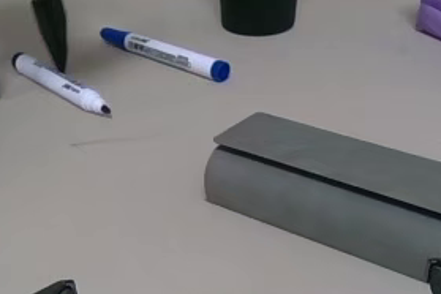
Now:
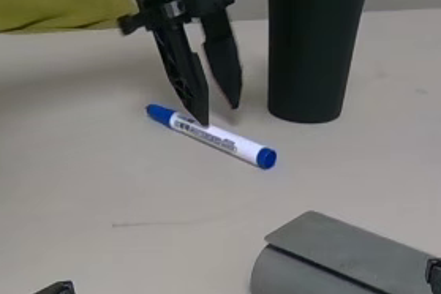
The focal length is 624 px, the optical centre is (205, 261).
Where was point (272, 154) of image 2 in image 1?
[226, 66]
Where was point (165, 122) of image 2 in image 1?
[119, 44]
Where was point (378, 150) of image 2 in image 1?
[331, 56]
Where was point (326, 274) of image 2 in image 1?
[274, 168]
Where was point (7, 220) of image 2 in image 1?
out of view
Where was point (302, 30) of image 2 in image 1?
out of view
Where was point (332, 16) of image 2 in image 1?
out of view
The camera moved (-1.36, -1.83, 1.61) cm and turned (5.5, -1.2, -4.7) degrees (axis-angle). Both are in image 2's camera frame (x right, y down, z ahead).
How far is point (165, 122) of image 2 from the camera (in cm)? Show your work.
Match in image 1: (119, 44)
Lens distortion: small
Corrected for the turn = (119, 44) rotated by (-5.5, 1.2, 4.7) degrees = (150, 104)
Shift in y = 104 − 122 = -18 px
Pixels from centre = 104 − 261 = -157 px
Depth = (focal length × move down − pixels from centre × move ahead) ÷ shift = (624 × (-1.83) − (-157) × 1.61) ÷ (-18) = (-1141.92 − (-252.77)) ÷ (-18) = -889.15 ÷ (-18) = 49.4 cm
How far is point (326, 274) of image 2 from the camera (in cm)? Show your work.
Match in image 1: (274, 168)
Lens distortion: small
Corrected for the turn = (274, 168) rotated by (-5.5, 1.2, 4.7) degrees = (291, 235)
Shift in y = 235 − 274 = -39 px
Pixels from centre = 235 − 261 = -26 px
Depth = (focal length × move down − pixels from centre × move ahead) ÷ shift = (624 × (-1.83) − (-26) × 1.61) ÷ (-39) = (-1141.92 − (-41.86)) ÷ (-39) = -1100.06 ÷ (-39) = 28.2 cm
